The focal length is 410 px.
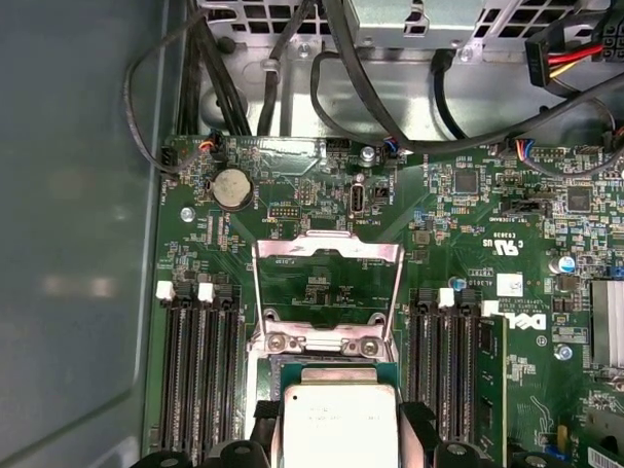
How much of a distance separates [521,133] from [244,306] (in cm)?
16.6

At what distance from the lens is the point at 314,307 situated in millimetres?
209

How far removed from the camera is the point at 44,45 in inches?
5.09

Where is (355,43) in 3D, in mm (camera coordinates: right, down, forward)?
(16, -69, 149)

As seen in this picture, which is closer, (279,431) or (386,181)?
(279,431)

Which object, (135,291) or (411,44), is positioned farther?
(135,291)

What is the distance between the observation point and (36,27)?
125 millimetres

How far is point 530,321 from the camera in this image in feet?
0.67

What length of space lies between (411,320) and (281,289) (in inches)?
2.67

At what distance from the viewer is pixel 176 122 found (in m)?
0.23

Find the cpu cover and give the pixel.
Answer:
(327, 248)

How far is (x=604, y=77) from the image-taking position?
0.23 meters

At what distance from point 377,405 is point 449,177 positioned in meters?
0.12

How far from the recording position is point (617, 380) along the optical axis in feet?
0.65

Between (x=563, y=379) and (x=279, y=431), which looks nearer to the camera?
(x=279, y=431)

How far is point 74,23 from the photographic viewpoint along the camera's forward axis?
0.14 metres

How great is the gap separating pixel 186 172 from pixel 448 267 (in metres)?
0.15

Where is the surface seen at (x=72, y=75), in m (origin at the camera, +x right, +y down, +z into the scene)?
(-0.085, -0.056, 0.144)
